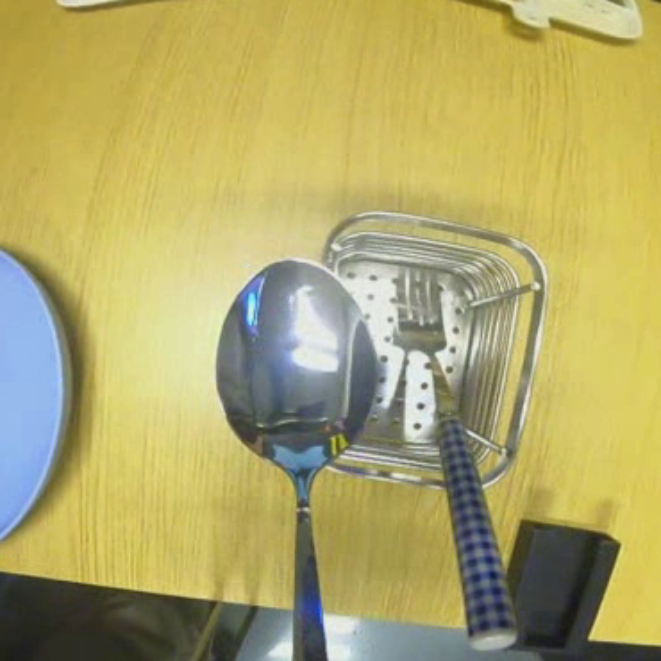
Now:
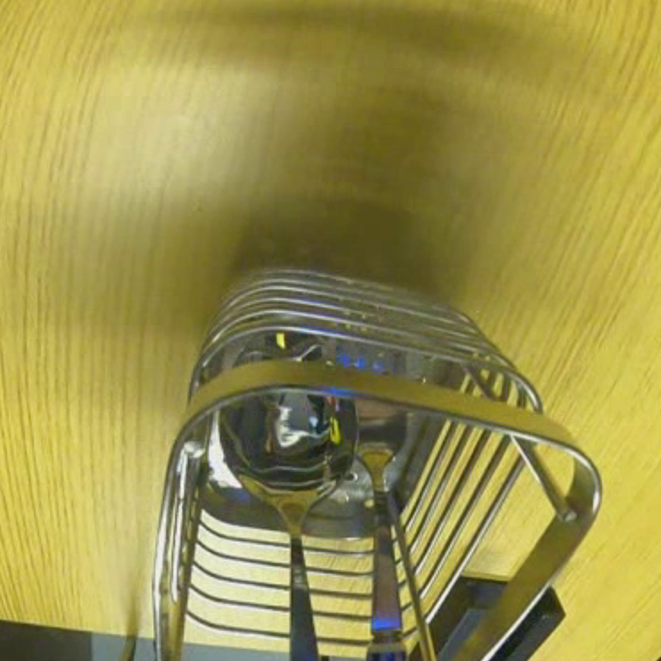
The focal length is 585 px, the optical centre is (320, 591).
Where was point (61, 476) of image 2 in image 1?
[205, 432]
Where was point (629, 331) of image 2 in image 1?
[596, 302]
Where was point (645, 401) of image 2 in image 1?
[626, 352]
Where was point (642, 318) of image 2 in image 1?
[602, 293]
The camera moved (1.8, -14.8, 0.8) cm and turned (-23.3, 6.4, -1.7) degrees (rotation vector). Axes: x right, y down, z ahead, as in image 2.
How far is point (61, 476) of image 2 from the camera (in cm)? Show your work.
Match in image 1: (205, 432)
Lens distortion: too large to triangulate
Depth ≈ 20.9 cm
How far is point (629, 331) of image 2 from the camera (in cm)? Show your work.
Match in image 1: (596, 302)
Lens distortion: too large to triangulate
Depth ≈ 16.1 cm
